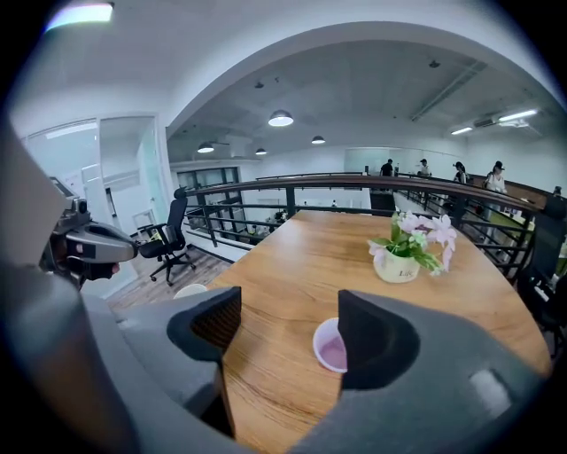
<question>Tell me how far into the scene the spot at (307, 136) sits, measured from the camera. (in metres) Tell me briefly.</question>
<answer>It's roughly 5.10 meters from the lens.</answer>
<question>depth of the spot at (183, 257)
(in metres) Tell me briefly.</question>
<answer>Around 1.79 meters.</answer>
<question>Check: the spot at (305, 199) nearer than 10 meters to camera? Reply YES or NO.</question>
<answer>YES</answer>
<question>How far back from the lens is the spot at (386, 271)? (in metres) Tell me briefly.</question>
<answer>That's 0.28 meters.</answer>
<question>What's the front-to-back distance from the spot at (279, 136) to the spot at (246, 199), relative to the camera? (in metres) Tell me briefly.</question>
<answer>Just about 1.49 meters.</answer>
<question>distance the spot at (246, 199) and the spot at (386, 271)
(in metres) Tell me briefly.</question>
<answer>The distance is about 7.20 meters.</answer>
